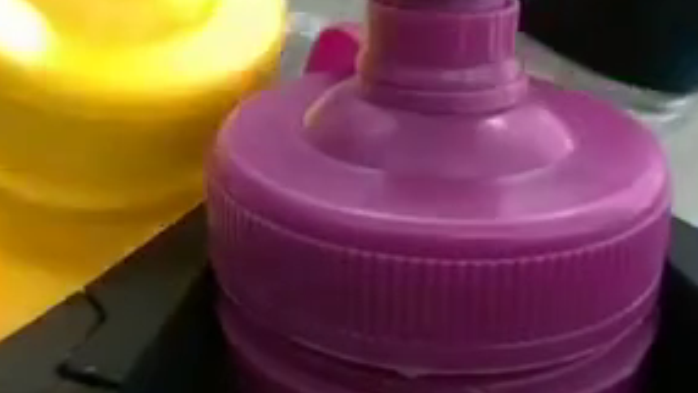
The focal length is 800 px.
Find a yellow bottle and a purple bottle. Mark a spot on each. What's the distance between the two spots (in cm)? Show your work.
Yellow bottle: at (42, 79), depth ≈ 9.4 cm
Purple bottle: at (438, 259), depth ≈ 6.3 cm
Offset in the image plane ≈ 4.6 cm
Depth offset = 9.4 - 6.3 = 3.1 cm
Total distance = sqrt(offset in the image plane^2 + depth offset^2) = sqrt(4.6^2 + 3.1^2) = 5.5 cm
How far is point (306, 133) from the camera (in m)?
0.075
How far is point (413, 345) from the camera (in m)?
0.065
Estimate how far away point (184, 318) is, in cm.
7.3
